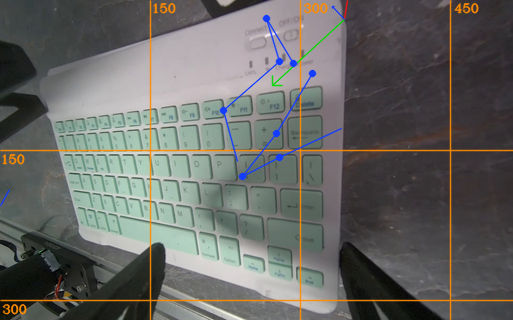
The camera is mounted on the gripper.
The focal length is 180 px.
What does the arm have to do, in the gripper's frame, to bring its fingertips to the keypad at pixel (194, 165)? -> 39 mm left; 29 mm up; 41 mm forward
